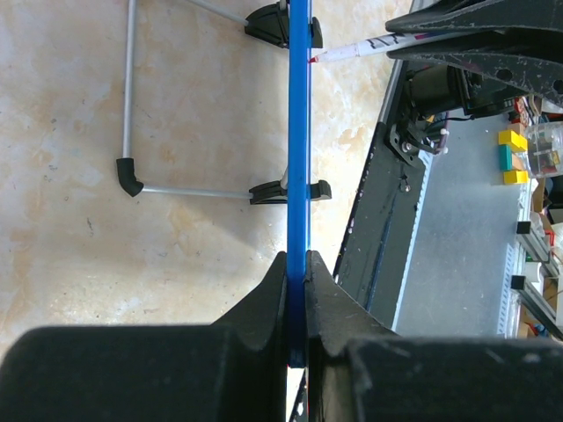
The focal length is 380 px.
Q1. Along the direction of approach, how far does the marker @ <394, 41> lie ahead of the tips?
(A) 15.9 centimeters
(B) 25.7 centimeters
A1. (A) 15.9 centimeters

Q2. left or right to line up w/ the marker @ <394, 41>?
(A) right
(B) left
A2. (A) right

